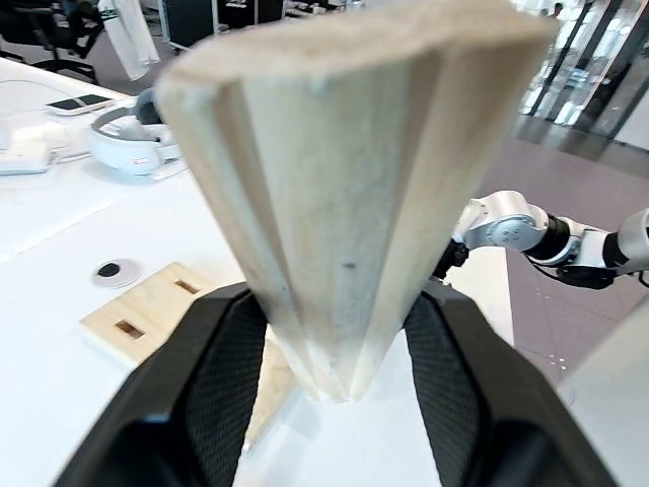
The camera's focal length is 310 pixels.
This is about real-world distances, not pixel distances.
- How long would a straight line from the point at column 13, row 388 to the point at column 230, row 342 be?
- Around 15.4 in.
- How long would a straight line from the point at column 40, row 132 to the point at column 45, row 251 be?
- Around 15.0 in.
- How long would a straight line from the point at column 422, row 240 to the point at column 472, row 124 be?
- Around 0.9 in.
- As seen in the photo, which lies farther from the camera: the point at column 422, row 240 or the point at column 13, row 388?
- The point at column 13, row 388, I'd say.
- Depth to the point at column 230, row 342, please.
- The point at column 230, row 342 sits about 2.7 in away.
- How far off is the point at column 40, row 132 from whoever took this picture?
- Close to 25.1 in.
